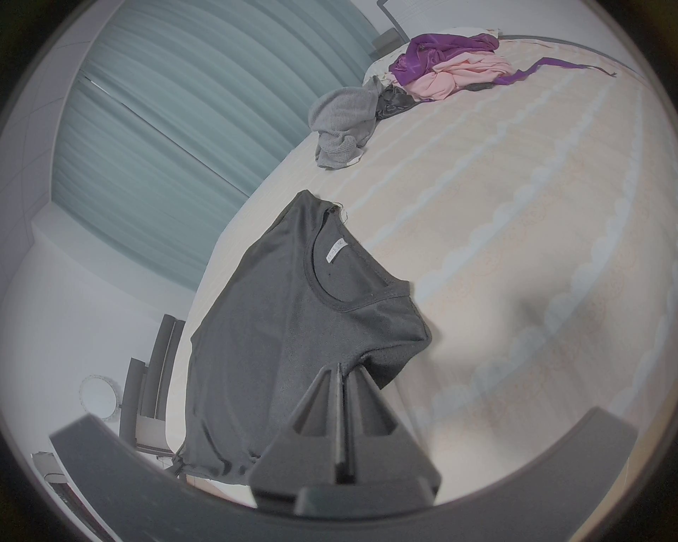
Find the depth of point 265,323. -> Looking through the camera, point 265,323 is about 24.6 centimetres away.
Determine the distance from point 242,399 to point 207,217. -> Point 242,399 and point 207,217 are 185.8 centimetres apart.
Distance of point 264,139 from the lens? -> Point 264,139 has a depth from the camera of 116.6 centimetres.
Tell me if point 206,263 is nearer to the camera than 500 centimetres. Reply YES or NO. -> YES
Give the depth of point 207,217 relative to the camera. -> In this image, the depth of point 207,217 is roughly 149.5 centimetres.
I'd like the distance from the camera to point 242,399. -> Point 242,399 has a depth from the camera of 19.4 centimetres.
